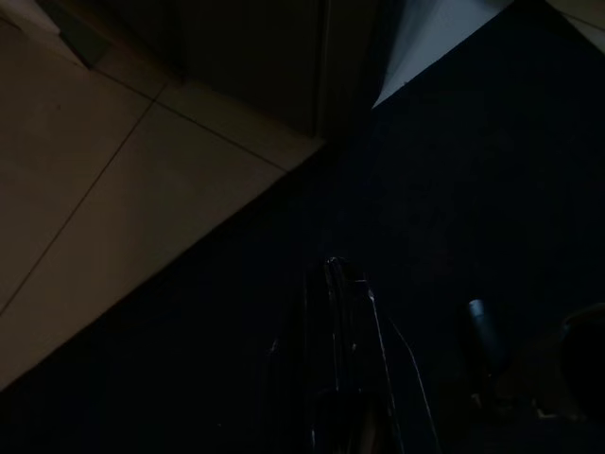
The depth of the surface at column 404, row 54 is 828 millimetres.
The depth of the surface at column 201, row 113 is 818 millimetres.
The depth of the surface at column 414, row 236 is 736 millimetres.
